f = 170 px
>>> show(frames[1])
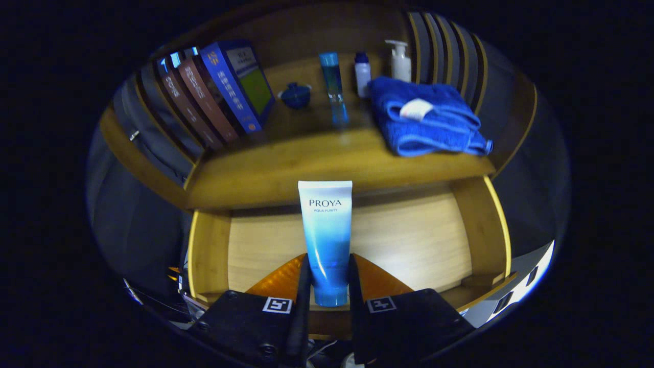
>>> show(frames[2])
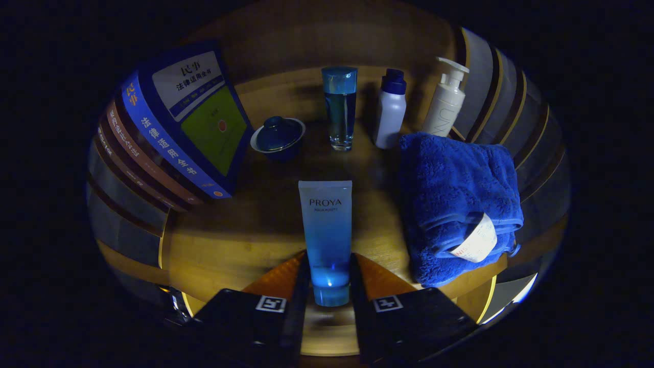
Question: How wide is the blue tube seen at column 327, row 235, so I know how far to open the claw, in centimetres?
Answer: Roughly 3.3 cm.

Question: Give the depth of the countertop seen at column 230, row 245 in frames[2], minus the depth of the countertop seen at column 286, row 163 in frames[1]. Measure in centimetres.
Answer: -5.3 cm.

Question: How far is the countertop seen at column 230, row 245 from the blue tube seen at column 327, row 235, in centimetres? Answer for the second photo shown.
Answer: Roughly 16.2 cm.

